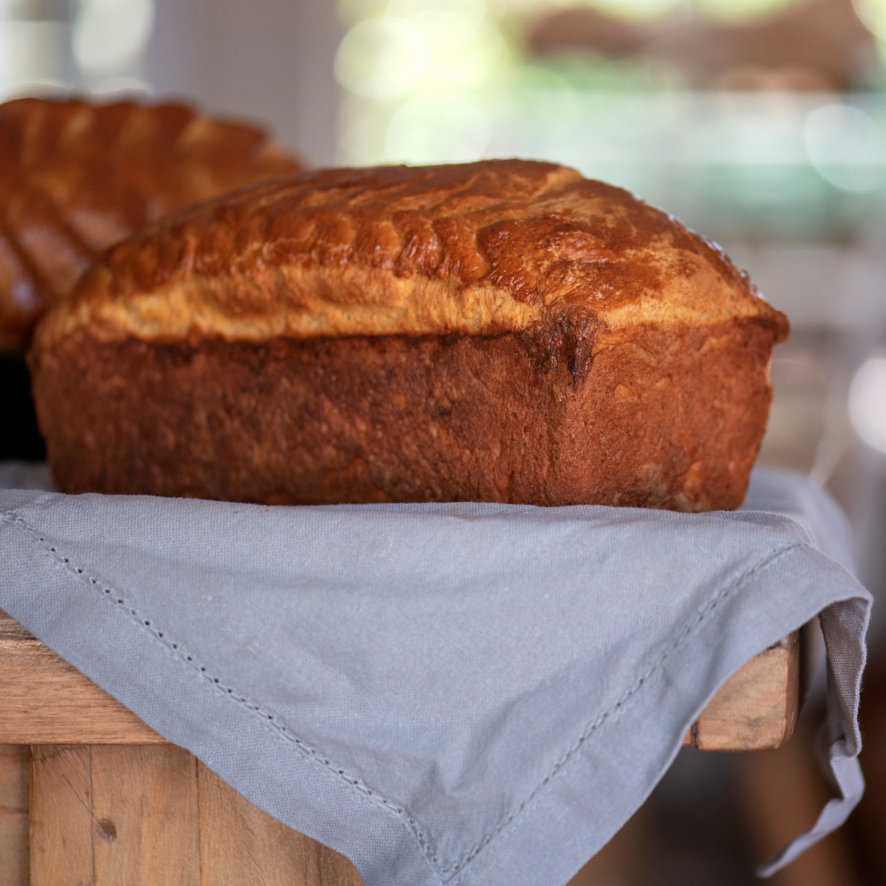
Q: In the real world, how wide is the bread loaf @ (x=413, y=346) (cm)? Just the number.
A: 10.5
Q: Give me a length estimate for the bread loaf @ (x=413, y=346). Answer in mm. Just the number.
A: 240
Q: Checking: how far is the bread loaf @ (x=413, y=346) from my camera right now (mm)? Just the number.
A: 473
